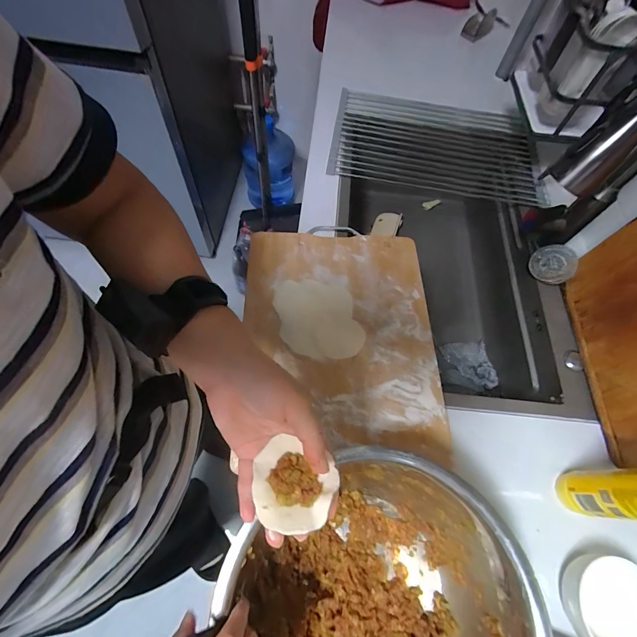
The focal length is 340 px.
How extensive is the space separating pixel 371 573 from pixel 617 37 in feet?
2.453

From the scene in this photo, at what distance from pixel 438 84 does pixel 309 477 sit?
1174 mm

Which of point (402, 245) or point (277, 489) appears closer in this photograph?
point (277, 489)

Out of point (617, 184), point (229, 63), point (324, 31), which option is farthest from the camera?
point (229, 63)

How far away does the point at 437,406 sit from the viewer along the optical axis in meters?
0.486

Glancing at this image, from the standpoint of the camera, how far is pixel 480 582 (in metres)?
0.371

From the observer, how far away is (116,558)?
309 mm

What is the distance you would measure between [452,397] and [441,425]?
7.1cm

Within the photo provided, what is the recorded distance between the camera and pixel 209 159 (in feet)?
4.506

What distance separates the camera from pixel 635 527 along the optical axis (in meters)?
0.471

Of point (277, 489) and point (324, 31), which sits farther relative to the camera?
point (324, 31)

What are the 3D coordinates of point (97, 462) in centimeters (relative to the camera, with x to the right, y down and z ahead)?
(-16.3, 10.6, 25.3)

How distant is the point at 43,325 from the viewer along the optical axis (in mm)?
202

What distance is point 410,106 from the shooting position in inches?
30.50

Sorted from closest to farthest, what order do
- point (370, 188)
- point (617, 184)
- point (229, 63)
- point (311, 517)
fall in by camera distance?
1. point (311, 517)
2. point (617, 184)
3. point (370, 188)
4. point (229, 63)

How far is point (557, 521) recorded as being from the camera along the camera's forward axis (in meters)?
0.522

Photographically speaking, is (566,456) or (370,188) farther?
(370,188)

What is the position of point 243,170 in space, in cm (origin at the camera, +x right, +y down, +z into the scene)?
(-31.9, -62.7, 145.6)

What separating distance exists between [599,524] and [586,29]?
70.0 cm

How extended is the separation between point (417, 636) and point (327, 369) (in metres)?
0.317

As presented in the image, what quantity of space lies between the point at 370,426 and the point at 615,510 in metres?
0.287

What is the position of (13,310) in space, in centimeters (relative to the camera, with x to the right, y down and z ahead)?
(-16.7, -0.5, 18.8)

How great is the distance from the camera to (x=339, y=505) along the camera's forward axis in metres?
0.427
